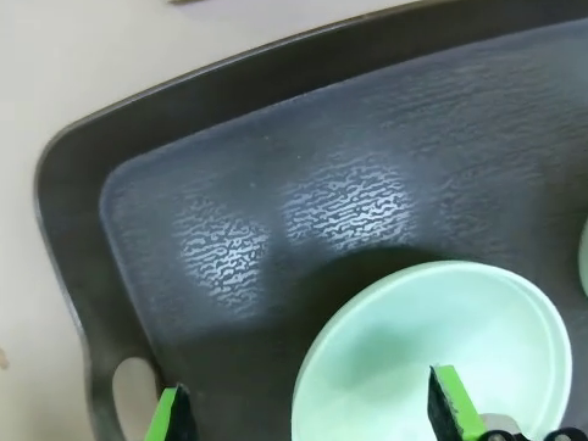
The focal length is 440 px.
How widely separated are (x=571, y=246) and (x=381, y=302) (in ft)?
0.413

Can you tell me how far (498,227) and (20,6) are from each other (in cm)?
25.7

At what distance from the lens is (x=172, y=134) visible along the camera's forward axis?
0.176 metres

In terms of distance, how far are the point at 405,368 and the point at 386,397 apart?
0.049 ft

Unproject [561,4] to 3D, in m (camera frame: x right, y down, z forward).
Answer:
(0.154, -0.124, 0.200)

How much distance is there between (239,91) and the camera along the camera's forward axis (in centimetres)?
17.5

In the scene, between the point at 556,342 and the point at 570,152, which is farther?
the point at 570,152

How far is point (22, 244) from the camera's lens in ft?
0.569

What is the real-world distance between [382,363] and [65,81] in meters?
0.182

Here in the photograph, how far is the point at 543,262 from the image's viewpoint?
208 mm

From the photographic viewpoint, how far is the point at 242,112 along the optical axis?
0.182 meters

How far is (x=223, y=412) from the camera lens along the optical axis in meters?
0.188

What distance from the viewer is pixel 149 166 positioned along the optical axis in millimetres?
177

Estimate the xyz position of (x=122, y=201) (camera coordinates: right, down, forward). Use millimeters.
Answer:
(-72, -8, 176)

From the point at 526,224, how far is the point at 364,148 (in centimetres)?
9.6

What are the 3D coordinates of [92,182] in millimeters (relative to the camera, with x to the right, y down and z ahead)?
(-84, -16, 170)

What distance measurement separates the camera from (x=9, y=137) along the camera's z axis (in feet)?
0.553

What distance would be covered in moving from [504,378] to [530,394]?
1.5 cm

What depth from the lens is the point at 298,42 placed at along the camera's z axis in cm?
16.9
